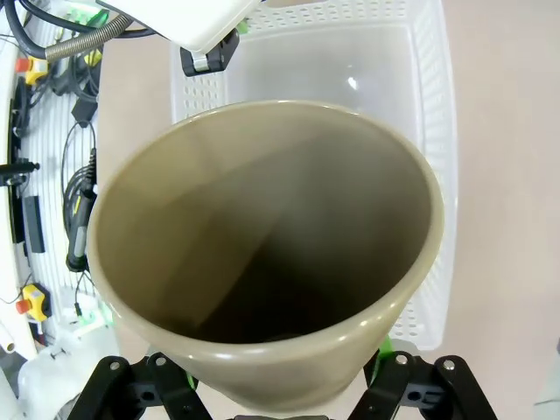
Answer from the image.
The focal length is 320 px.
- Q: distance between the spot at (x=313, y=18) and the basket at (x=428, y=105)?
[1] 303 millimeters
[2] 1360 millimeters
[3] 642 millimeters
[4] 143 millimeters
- [4] 143 millimeters
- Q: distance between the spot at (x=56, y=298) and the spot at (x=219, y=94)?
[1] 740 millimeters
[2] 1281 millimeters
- [1] 740 millimeters
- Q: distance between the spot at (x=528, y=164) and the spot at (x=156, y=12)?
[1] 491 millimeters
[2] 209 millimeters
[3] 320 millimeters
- [3] 320 millimeters
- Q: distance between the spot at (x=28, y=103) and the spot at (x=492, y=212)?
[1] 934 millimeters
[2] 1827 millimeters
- [1] 934 millimeters
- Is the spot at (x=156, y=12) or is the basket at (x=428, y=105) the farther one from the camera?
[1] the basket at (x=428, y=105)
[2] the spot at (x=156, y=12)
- [1] the basket at (x=428, y=105)
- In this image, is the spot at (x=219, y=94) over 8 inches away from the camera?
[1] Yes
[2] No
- [1] Yes
